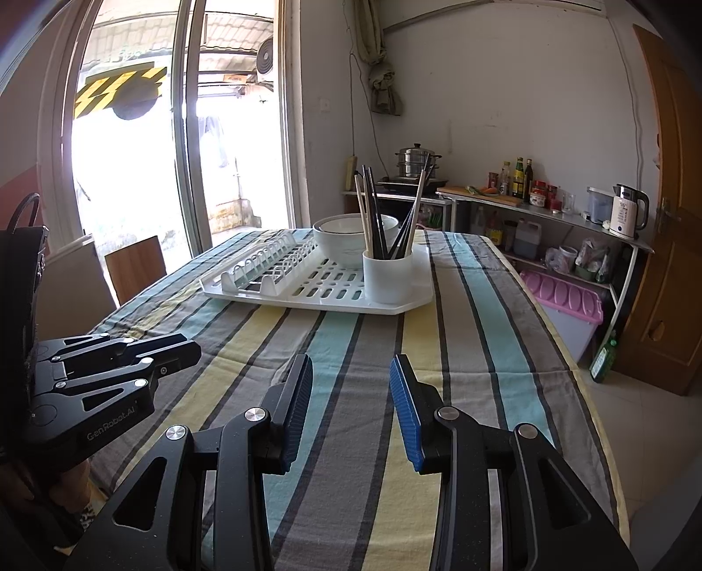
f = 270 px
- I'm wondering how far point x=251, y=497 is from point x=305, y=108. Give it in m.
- Approx. 1.696 m
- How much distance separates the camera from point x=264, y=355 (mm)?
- Approx. 290 mm
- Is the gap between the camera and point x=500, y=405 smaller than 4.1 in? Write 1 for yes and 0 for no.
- 0
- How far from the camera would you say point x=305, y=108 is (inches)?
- Approx. 50.7 in
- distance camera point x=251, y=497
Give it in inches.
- Approx. 1.8 in
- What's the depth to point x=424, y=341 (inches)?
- Approx. 11.9 in
